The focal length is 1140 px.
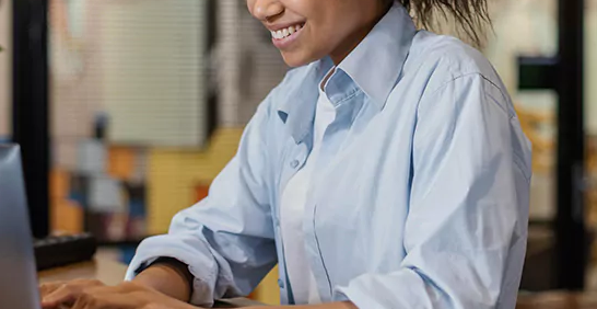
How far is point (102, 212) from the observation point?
4977 millimetres

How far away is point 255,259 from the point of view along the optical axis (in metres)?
1.69

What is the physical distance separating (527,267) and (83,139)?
2.35m

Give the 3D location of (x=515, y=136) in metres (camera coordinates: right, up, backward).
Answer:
(0.26, 0.02, -1.36)

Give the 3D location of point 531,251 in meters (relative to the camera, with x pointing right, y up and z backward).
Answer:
(1.18, -0.49, -5.77)

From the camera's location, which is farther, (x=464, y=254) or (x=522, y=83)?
(x=522, y=83)

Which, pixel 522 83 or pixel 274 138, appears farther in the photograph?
pixel 522 83

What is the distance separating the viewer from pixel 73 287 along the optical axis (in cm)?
127

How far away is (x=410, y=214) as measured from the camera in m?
1.31

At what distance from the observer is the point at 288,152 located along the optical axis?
5.41ft

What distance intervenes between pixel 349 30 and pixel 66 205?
360cm

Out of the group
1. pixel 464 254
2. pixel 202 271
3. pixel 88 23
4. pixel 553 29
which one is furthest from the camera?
pixel 553 29

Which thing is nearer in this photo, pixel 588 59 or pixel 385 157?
pixel 385 157

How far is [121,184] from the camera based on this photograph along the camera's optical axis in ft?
16.3

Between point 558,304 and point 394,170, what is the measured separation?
1446mm

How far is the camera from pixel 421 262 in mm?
1231

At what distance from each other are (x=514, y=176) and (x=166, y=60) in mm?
3788

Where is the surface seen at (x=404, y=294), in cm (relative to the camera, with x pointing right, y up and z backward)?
(11, -15, -120)

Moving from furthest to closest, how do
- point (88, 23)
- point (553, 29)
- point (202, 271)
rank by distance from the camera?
point (553, 29), point (88, 23), point (202, 271)

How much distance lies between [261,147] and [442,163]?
0.45m

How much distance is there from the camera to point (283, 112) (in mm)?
1660

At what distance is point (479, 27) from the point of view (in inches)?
65.0

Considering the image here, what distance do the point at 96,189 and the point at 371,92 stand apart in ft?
11.9
